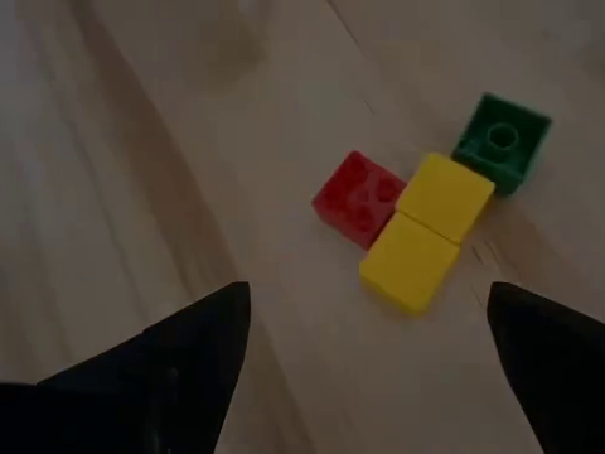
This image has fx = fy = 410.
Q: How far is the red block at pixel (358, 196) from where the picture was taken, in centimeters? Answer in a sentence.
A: From the lens, the red block at pixel (358, 196) is about 17.9 centimeters away.
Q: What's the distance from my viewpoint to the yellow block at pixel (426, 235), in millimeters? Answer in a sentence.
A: From where the picture was taken, the yellow block at pixel (426, 235) is about 158 millimeters away.
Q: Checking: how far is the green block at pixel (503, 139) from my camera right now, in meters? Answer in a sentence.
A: The range from the camera to the green block at pixel (503, 139) is 0.174 meters.
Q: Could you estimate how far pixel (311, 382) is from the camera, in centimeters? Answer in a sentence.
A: Looking through the camera, pixel (311, 382) is about 18.0 centimeters away.
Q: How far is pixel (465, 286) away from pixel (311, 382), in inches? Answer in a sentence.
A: Pixel (465, 286) and pixel (311, 382) are 3.2 inches apart.
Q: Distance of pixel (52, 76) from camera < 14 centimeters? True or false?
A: False
